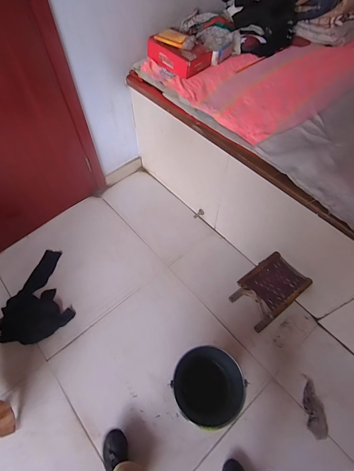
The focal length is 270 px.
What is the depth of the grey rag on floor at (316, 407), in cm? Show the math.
Edge pixels: (306, 376), (318, 440)
True span ≈ 30.3 cm
Span in pixels = √((318 - 306)² + (440 - 376)²) = 65 px
Distance = focal length × true span / span in pixels = 270 × 30.3 / 65 = 125.9 cm
